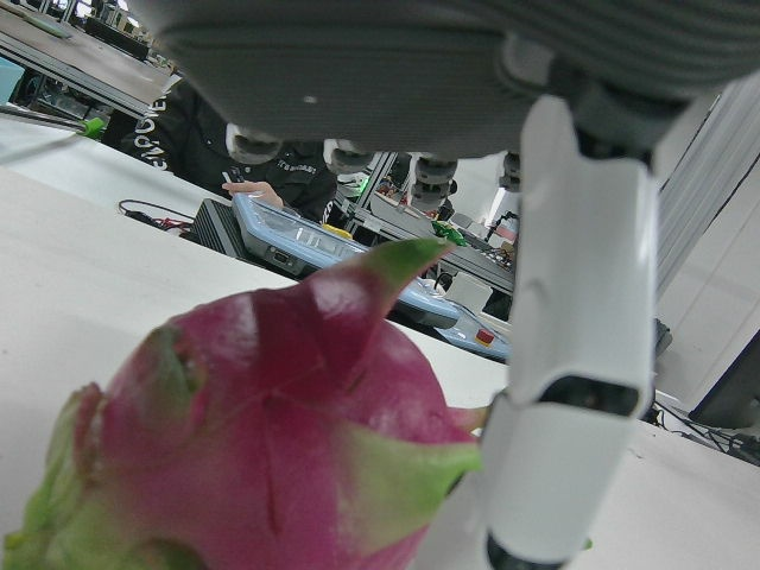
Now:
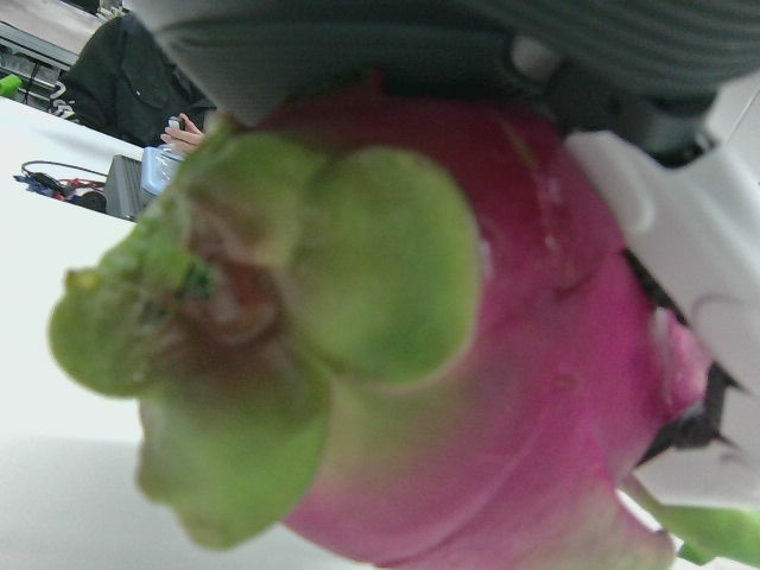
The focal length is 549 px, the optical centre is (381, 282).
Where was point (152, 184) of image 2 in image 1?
[256, 229]
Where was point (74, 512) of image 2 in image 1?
hidden
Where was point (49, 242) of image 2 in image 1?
[195, 278]
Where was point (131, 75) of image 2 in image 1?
[204, 125]
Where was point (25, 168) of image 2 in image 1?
[122, 205]
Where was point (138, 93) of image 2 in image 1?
[209, 142]
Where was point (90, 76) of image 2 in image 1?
[166, 124]
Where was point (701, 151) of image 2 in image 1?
on the gripper
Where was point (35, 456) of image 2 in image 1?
hidden
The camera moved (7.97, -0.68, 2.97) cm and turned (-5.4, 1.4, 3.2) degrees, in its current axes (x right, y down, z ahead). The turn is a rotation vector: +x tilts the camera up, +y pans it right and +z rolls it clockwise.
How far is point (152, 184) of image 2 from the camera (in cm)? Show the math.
Same point in image 1: (256, 229)
Lens distortion: small
Without the rotation = (256, 229) rotated by (5.4, -1.4, -3.2) degrees = (236, 183)
Shift in x = 236 - 152 = 84 px
Pixels from centre = 236 - 381 = -145 px
Depth = (focal length × move right - pixels from centre × move ahead) / shift = (549 × 7.97 - (-145) × 2.97) / 84 = (4375.53 - (-430.65)) / 84 = 4806.18 / 84 = 57.2 cm
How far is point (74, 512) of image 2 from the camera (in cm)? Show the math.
Same point in image 1: hidden, so can't triangulate
Depth ≈ 20.1 cm
